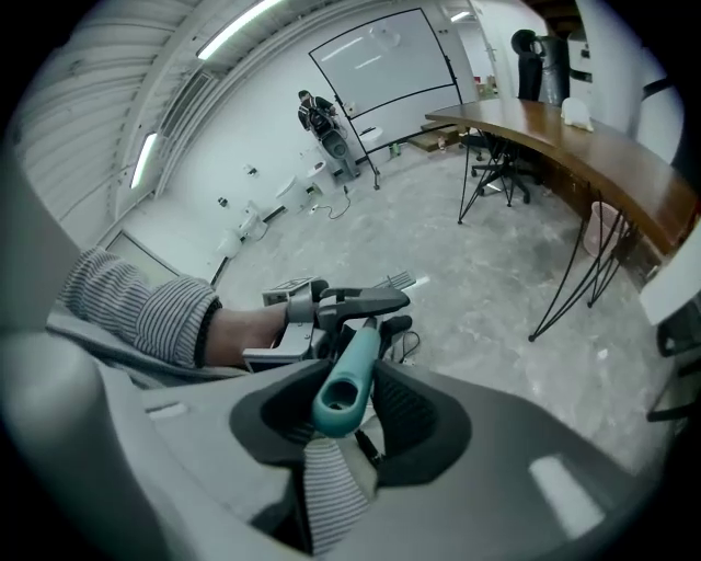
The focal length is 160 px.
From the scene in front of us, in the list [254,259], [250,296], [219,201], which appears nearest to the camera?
[250,296]

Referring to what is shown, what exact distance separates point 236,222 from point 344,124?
3271mm

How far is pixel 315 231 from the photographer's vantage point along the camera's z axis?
199.9 centimetres

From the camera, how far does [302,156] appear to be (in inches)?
98.36

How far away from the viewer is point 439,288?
87.8 cm

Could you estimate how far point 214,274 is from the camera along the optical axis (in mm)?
3481

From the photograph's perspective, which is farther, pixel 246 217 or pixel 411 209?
pixel 246 217

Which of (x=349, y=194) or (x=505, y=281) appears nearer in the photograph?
(x=505, y=281)

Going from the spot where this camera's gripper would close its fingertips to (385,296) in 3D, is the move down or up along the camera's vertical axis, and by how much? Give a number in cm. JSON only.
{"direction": "up", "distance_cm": 3.2}

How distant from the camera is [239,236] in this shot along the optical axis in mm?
3736

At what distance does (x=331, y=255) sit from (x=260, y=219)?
2.64 meters

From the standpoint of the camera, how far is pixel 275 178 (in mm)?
2921

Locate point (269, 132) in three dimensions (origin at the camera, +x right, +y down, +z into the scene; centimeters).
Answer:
(-151.6, -272.2, 228.4)

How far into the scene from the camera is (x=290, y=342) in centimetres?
14.6

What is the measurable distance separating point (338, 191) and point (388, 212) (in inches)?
51.41

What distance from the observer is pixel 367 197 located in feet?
6.15

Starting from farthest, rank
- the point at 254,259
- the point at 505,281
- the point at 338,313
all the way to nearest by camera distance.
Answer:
the point at 254,259, the point at 505,281, the point at 338,313

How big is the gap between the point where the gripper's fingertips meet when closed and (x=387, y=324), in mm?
116

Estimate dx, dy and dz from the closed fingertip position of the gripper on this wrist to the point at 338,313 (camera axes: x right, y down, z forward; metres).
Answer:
(-0.008, -0.012, 0.083)

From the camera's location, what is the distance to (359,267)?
1279 mm

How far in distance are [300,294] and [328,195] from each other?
9.017 feet

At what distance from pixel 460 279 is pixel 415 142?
2.62 meters

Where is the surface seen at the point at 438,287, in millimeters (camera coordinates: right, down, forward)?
(499, 53, 886)

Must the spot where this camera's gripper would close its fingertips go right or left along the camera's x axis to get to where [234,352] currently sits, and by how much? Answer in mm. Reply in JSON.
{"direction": "left", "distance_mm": 119}

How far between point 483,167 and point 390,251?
1200 millimetres

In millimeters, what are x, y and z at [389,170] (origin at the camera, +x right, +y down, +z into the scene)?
(532, -1526, 2064)

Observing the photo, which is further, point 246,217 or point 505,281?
point 246,217
